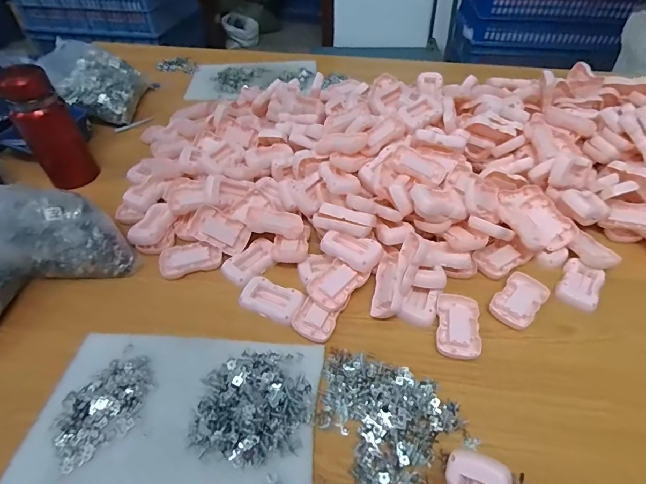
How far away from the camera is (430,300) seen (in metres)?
0.544

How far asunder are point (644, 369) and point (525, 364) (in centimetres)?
15.2

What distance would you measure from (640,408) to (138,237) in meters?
0.726

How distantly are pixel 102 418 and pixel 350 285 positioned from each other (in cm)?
33.0

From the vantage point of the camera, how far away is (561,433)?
17.78 inches

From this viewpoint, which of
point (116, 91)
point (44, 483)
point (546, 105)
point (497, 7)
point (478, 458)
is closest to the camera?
point (478, 458)

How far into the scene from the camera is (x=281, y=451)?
0.425 meters

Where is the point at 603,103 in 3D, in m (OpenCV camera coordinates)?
(0.556, -0.276, 0.736)

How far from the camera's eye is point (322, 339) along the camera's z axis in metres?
0.519

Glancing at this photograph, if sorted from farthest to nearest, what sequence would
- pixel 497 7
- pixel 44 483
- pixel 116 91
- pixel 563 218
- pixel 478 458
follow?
pixel 497 7 → pixel 116 91 → pixel 563 218 → pixel 44 483 → pixel 478 458

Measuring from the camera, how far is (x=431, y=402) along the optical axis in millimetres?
458

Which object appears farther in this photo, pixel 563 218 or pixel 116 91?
pixel 116 91

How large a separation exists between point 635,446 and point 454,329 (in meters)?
0.222

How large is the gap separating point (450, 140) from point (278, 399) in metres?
0.475

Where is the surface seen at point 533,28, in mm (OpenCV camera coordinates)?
(1269, -1286, 2219)

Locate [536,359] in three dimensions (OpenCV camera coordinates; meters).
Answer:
(0.278, 0.151, 0.509)

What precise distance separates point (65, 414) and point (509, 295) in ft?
1.885

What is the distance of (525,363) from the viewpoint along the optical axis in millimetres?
506

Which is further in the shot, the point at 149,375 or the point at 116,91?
the point at 116,91

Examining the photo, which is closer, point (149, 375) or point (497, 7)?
point (149, 375)

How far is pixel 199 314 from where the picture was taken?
60.4 centimetres

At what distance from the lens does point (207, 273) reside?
0.616 meters

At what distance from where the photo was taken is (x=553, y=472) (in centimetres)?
42.1
